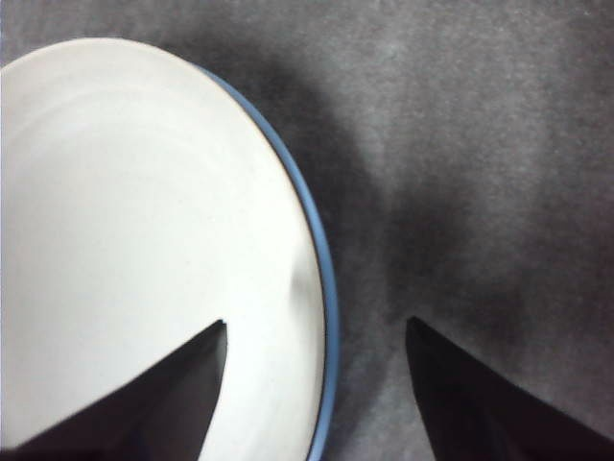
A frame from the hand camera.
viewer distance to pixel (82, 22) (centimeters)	21
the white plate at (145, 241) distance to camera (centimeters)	18
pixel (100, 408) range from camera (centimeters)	8
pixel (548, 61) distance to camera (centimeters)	13
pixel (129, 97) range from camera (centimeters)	17
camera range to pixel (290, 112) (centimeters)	16
